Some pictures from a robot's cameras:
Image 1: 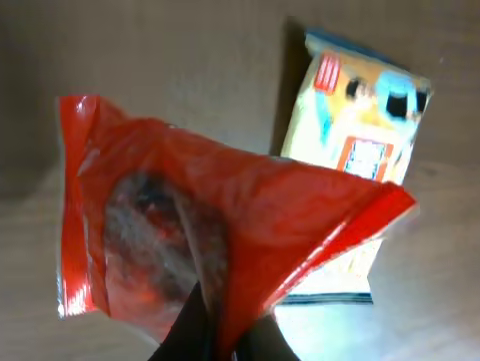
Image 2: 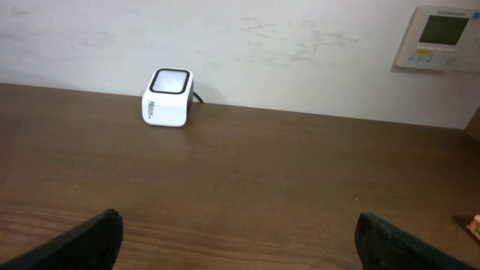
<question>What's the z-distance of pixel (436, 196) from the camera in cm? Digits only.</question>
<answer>38.1</answer>
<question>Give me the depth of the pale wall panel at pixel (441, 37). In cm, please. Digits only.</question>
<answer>51.0</answer>
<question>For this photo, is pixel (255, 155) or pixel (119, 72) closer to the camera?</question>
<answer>pixel (255, 155)</answer>
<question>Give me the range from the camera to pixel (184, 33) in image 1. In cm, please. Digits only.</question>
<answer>22.8</answer>
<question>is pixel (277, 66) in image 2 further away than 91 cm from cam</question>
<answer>nope</answer>
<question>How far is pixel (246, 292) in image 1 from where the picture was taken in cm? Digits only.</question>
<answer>7.6</answer>
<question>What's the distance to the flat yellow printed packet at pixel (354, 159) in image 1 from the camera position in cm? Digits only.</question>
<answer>27.5</answer>
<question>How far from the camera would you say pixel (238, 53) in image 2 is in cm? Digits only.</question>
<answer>56.5</answer>
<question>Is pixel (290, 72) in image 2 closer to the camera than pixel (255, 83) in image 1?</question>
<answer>nope</answer>
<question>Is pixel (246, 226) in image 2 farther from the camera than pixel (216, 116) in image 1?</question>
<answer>yep</answer>
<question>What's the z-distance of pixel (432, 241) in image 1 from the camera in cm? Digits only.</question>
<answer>38.7</answer>
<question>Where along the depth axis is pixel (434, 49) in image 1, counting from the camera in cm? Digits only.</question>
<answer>32.7</answer>
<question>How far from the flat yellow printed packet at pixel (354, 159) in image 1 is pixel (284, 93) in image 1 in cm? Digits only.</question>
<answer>8.1</answer>
